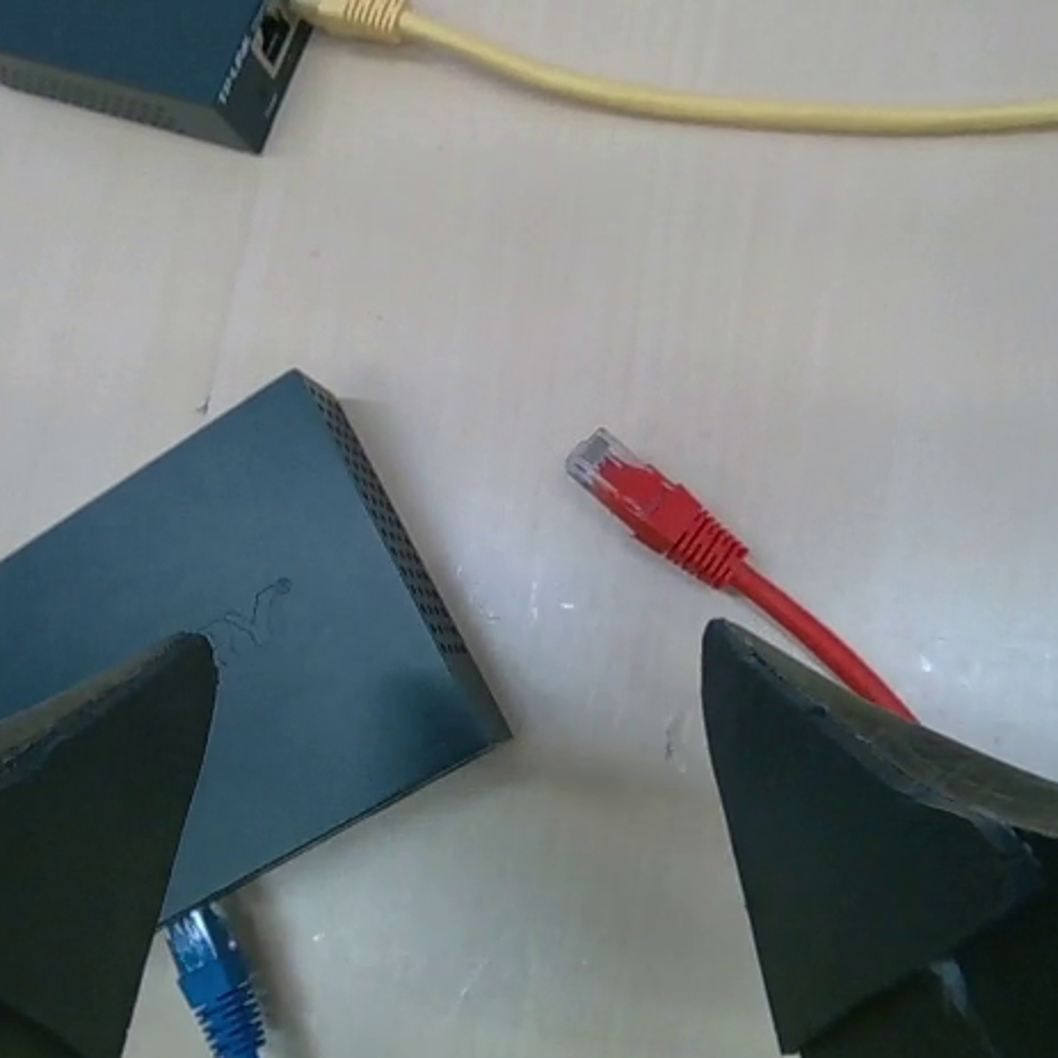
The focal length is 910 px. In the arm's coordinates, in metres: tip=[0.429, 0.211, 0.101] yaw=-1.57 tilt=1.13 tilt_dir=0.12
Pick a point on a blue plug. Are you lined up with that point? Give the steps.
Blue plug: at (211, 960)
Spot straight below the gripper: (538, 680)
Offset right in the image ≈ -0.075 m
Offset up in the image ≈ -0.062 m
Image right, in the arm's axes = (cos(yaw), sin(yaw)) = (cos(-1.57), sin(-1.57)) = (0.001, -1.000)
Image up, in the arm's axes = (-sin(yaw), cos(yaw)) = (1.000, 0.001)
Move = offset right × image right + offset up × image up = -0.075 × (0.001, -1.000) + (-0.062) × (1.000, 0.001) = (-0.062, 0.075) m
Goal = tip + move = (0.429, 0.211) + (-0.062, 0.075) = (0.367, 0.286) m
Distance to move = √((-0.062)² + 0.075²) = 0.097 m
Lined up (within 0.02 m)? 0.097 ≥ 0.02, so no
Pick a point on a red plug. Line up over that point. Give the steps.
Red plug: at (652, 503)
Spot straight below the gripper: (538, 680)
Offset right in the image ≈ 0.030 m
Offset up in the image ≈ 0.035 m
Image right, in the arm's axes = (cos(yaw), sin(yaw)) = (cos(-1.57), sin(-1.57)) = (0.001, -1.000)
Image up, in the arm's axes = (-sin(yaw), cos(yaw)) = (1.000, 0.001)
Move = offset right × image right + offset up × image up = 0.030 × (0.001, -1.000) + 0.035 × (1.000, 0.001) = (0.035, -0.030) m
Goal = tip + move = (0.429, 0.211) + (0.035, -0.030) = (0.464, 0.181) m
Distance to move = √(0.035² + (-0.030)²) = 0.046 m
Lined up already (within 0.02 m)? 0.046 ≥ 0.02, so no
